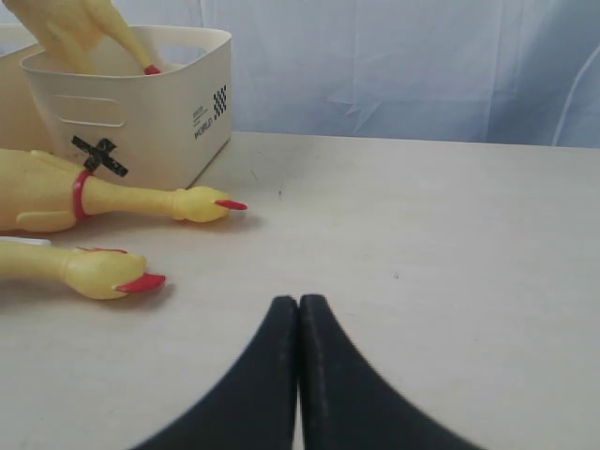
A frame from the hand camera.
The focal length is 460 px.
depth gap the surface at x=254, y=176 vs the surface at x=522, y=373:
10.0 in
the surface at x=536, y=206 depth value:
20.7 in
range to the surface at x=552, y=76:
28.4 in
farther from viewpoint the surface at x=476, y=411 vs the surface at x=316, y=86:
the surface at x=316, y=86
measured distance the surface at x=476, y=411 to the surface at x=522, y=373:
2.0 in
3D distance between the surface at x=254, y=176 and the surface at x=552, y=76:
19.5 in
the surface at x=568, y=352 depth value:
13.8 in
